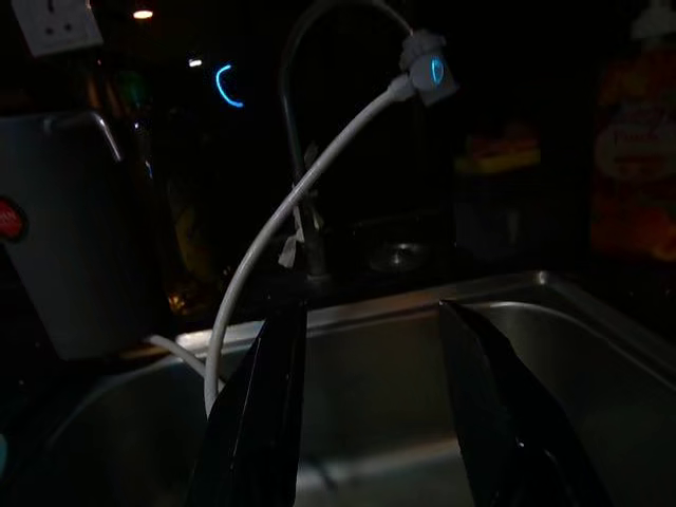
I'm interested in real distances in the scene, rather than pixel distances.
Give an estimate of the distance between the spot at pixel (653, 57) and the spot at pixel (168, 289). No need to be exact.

around 51 centimetres

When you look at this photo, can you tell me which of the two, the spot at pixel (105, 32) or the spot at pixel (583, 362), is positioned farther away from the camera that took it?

the spot at pixel (105, 32)

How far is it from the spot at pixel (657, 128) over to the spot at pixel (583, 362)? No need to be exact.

around 22 centimetres

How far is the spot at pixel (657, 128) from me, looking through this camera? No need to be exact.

around 38 centimetres

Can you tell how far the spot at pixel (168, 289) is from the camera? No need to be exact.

around 46 centimetres

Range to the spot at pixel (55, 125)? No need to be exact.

around 35 centimetres

